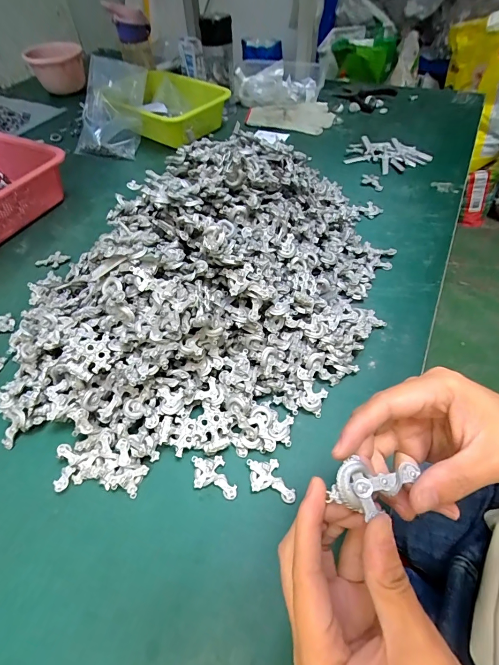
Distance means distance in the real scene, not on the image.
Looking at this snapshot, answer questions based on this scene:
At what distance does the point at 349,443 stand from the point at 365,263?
35.1 cm

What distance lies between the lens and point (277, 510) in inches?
11.97

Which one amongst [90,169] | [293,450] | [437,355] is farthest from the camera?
[437,355]

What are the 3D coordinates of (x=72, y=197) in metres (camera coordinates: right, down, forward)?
(-0.326, -0.249, 0.643)

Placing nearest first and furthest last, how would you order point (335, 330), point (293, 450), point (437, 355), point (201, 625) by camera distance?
1. point (201, 625)
2. point (293, 450)
3. point (335, 330)
4. point (437, 355)

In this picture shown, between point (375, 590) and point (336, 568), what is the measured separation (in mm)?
34

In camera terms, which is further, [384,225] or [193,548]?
[384,225]

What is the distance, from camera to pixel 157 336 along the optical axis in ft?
1.071

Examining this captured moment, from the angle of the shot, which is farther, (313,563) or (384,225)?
(384,225)

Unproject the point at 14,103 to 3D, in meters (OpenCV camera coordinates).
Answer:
(-0.621, -0.605, 0.920)

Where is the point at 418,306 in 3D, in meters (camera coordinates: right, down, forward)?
(0.216, -0.034, 0.445)

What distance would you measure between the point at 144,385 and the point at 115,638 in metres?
0.194

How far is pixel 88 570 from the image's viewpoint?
0.286m

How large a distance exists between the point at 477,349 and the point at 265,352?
49.07 inches

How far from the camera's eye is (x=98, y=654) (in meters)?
0.251

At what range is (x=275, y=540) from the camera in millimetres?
292

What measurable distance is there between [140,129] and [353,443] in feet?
2.682

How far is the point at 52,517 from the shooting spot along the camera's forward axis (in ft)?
1.020

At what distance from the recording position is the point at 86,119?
2.475 ft

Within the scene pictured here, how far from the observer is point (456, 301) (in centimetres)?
143.3

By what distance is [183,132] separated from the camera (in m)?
0.726

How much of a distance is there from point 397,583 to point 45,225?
674 mm

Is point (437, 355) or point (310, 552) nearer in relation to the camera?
point (310, 552)
